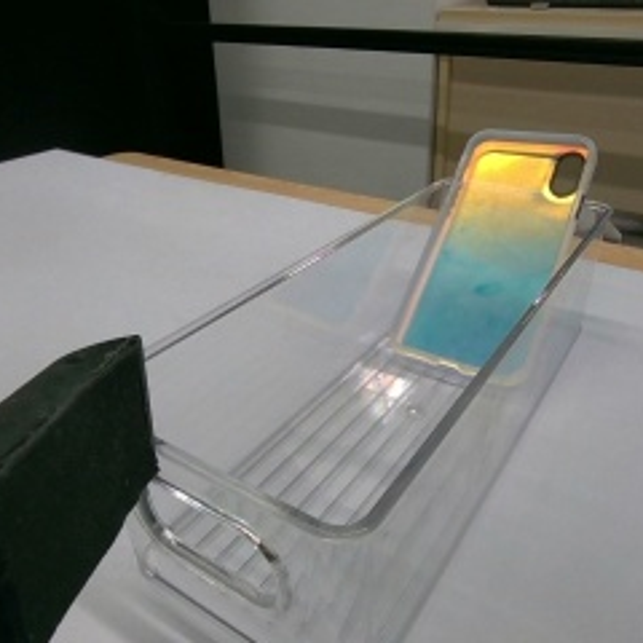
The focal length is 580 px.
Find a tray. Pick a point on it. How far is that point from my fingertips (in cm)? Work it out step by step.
Where the fingertips would meet: at (411, 354), depth ≈ 11.2 cm
Tray: at (336, 438), depth ≈ 25.4 cm
Forward = object depth − fingertip depth = 25.4 − 11.2 = 14.2 cm
Right of the fingertips ≈ -2.2 cm
Down from the fingertips ≈ 4.5 cm
Total distance = √(forward² + right² + down²) = √(14.2² + (-2.2)² + 4.5²) = 15.1 cm
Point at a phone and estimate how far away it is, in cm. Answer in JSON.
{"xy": [502, 237], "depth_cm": 31.7}
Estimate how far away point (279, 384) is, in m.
0.251
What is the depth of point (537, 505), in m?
0.220
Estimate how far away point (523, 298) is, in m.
0.299
